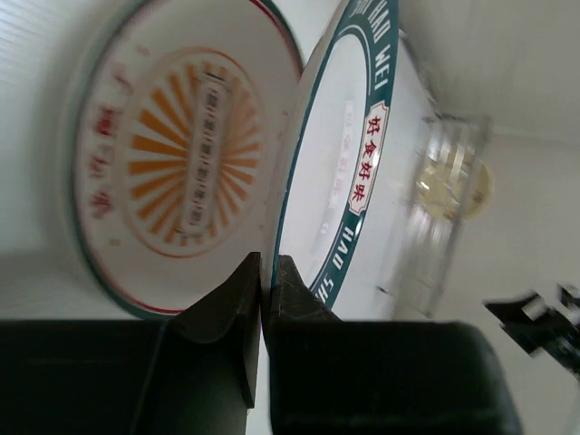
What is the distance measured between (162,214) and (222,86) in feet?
0.250

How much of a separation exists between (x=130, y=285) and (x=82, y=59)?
0.104 metres

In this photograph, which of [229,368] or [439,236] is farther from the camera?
[439,236]

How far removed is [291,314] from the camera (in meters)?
0.083

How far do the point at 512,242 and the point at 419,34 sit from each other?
695 mm

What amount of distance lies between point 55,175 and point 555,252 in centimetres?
110.0

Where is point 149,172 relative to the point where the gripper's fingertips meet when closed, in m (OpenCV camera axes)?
(-0.058, -0.040, 0.018)

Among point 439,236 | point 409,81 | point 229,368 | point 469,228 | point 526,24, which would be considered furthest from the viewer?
point 469,228

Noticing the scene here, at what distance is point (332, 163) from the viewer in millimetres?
216

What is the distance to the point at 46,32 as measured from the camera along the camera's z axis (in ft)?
0.384

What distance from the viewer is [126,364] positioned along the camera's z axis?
0.033 meters

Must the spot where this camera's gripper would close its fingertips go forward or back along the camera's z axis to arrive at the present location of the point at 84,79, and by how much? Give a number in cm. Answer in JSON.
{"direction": "back", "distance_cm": 1.8}

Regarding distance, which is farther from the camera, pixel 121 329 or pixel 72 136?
pixel 72 136

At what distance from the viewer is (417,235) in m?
0.932

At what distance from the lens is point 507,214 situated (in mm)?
946

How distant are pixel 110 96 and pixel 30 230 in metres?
0.060

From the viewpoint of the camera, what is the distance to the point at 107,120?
143mm

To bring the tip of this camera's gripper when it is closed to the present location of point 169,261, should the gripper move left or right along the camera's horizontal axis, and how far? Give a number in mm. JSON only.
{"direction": "left", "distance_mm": 58}

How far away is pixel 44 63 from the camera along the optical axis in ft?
0.391

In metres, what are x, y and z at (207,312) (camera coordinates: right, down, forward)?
(-0.018, 0.022, 0.084)

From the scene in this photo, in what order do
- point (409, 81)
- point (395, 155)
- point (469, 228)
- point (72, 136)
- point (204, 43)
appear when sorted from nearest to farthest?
point (72, 136)
point (204, 43)
point (409, 81)
point (395, 155)
point (469, 228)

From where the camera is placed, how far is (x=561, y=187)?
882 mm

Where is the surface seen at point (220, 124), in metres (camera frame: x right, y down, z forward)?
(-0.035, -0.054, 0.200)

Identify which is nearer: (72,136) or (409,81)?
(72,136)

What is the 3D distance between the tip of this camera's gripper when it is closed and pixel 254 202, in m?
0.108

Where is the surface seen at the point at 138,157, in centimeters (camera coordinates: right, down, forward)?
(-6.6, -2.9, 16.0)

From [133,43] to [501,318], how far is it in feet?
2.950
